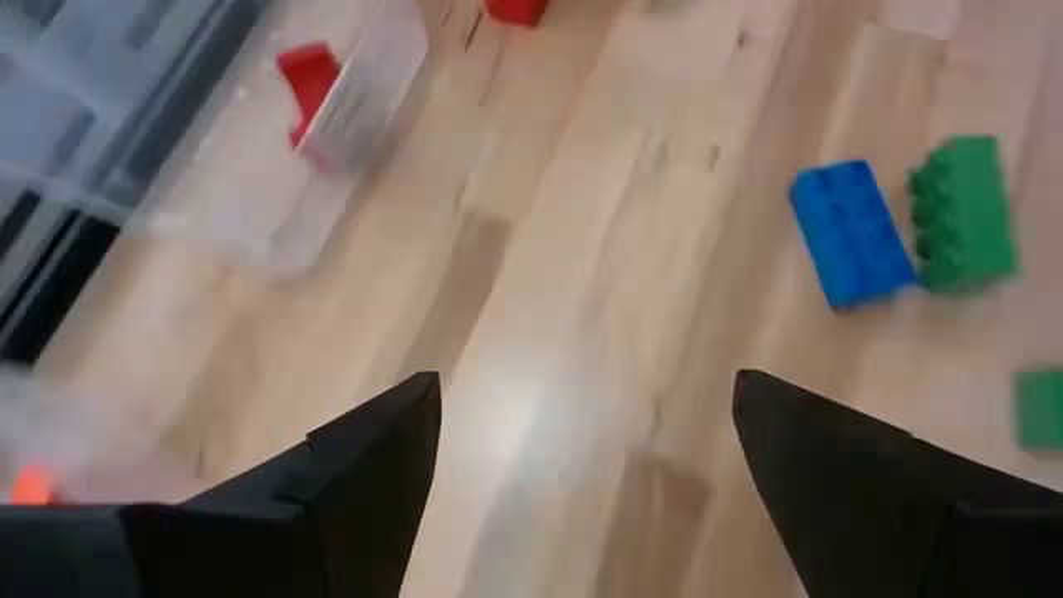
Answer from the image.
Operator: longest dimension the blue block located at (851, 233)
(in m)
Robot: 0.068m
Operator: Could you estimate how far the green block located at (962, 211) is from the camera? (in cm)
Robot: 23.0cm
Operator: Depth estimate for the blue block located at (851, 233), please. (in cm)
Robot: 24.3cm
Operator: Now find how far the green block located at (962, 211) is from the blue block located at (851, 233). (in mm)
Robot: 44mm
